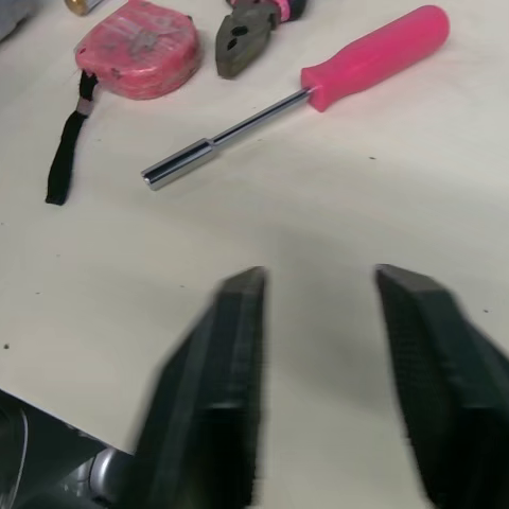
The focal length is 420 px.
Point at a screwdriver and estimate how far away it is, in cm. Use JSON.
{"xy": [414, 36], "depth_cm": 20.6}
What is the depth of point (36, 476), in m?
0.316
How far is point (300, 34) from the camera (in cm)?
24.5
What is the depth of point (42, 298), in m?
0.172
